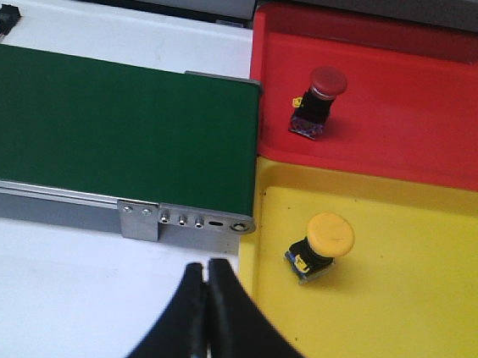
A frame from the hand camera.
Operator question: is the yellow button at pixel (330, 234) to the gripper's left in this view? no
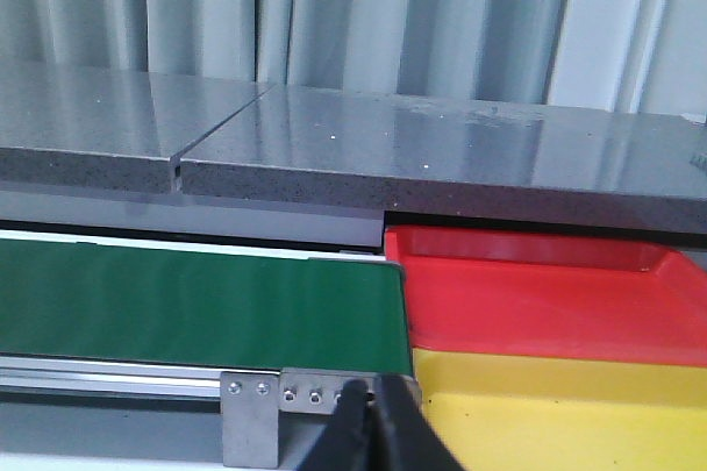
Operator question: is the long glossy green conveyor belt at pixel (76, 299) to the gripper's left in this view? yes
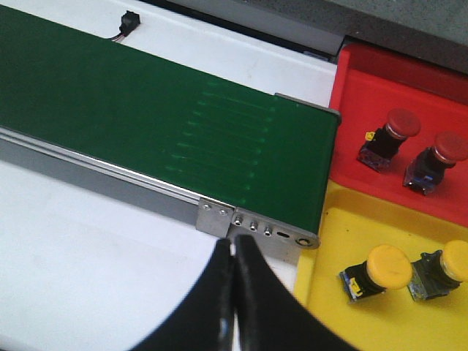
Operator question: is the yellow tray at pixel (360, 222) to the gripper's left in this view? no
